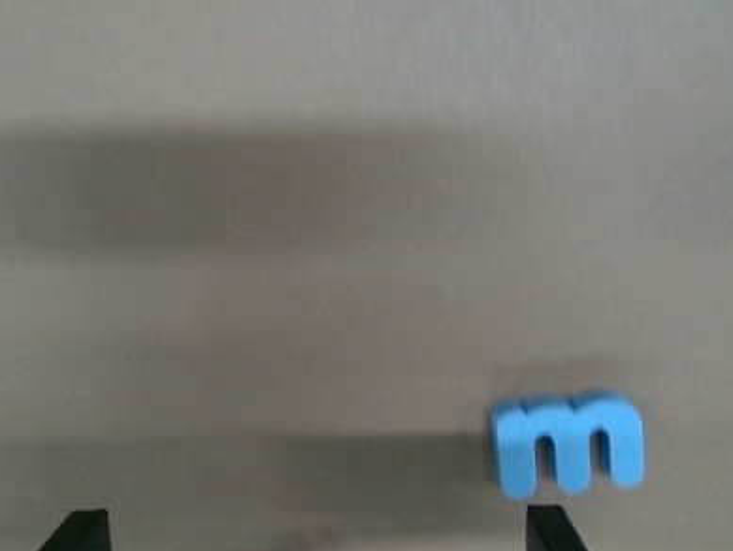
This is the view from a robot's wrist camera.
depth from camera for pixel [2, 259]
A) 107 millimetres
B) 176 millimetres
C) 289 millimetres
D) 65 millimetres
B
How far is pixel [2, 259] from pixel [647, 446]?
A) 278 millimetres
B) 760 millimetres
C) 169 millimetres
D) 460 millimetres
C
Give the depth of pixel [635, 450] relative to the camera.
A) 94 millimetres
B) 181 millimetres
C) 48 millimetres
B
